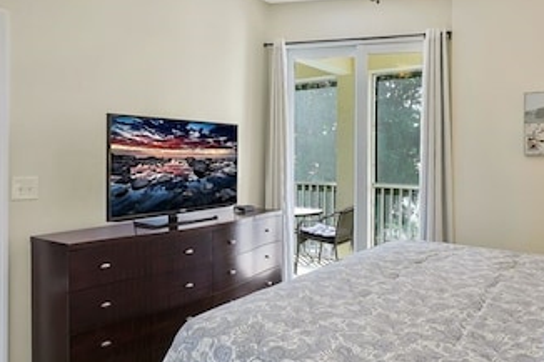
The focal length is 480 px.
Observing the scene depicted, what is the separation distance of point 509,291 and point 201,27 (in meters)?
3.09

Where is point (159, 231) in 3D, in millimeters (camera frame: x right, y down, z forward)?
(-678, 300, 3068)

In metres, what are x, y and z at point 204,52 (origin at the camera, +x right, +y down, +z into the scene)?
(-0.54, -1.07, 4.01)

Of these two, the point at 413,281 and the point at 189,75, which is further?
the point at 189,75

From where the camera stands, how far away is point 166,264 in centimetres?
305

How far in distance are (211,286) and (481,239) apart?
2.13 metres

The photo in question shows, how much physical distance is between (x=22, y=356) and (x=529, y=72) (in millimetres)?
3833

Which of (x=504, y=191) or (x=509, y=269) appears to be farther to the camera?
(x=504, y=191)

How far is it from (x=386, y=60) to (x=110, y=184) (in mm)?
2601

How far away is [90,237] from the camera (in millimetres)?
2822

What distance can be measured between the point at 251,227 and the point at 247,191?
34.3 inches

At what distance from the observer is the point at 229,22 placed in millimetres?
4232

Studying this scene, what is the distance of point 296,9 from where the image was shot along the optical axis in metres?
4.55

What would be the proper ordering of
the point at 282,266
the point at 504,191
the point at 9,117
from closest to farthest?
1. the point at 9,117
2. the point at 504,191
3. the point at 282,266

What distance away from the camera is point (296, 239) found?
4654mm

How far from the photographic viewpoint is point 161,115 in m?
3.65

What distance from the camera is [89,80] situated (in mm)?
3155

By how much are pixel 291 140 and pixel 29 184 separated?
7.50ft

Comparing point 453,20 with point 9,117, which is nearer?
point 9,117

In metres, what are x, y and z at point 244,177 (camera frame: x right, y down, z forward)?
(-0.24, -0.04, 4.52)

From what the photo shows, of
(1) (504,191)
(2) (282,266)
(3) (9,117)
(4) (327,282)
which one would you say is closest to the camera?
(4) (327,282)

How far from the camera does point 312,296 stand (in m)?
1.86

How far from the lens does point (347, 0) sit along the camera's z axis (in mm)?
4288
